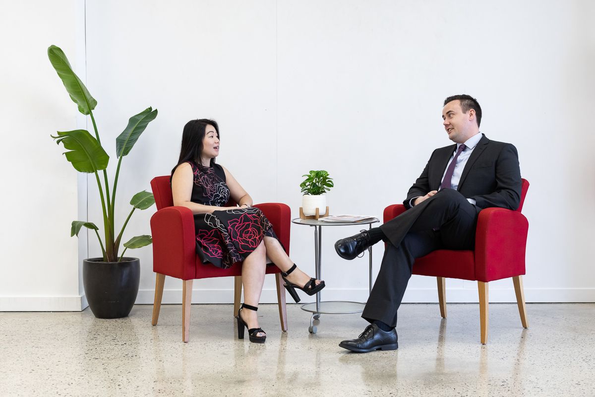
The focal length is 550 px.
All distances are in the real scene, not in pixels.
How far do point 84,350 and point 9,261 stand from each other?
130 cm

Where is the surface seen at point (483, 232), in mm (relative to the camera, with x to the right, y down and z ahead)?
(909, 166, 2695)

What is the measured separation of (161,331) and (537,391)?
6.20 ft

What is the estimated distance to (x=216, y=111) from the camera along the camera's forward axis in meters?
3.77

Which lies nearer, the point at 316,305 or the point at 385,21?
the point at 316,305

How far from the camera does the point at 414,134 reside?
3.81 metres

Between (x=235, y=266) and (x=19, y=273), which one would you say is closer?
(x=235, y=266)

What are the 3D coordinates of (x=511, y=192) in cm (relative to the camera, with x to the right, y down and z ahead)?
(112, -3, 288)

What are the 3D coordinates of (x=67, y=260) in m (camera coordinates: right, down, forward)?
(-1.49, 0.40, 3.58)

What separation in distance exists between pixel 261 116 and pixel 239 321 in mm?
1518

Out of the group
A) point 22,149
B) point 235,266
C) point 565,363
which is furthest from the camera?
point 22,149

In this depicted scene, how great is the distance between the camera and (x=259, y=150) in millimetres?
3793

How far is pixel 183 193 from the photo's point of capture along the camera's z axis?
3023 mm

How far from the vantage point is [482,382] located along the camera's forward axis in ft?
7.12

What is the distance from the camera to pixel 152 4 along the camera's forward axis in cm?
373

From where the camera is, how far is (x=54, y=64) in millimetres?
3209

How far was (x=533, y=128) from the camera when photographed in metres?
3.82

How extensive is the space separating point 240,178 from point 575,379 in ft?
7.75

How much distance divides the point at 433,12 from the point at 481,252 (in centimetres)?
188

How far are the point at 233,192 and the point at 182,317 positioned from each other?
80 cm

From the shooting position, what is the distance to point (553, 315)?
340 cm

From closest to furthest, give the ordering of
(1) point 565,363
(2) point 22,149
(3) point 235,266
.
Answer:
(1) point 565,363 < (3) point 235,266 < (2) point 22,149

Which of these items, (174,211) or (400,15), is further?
(400,15)
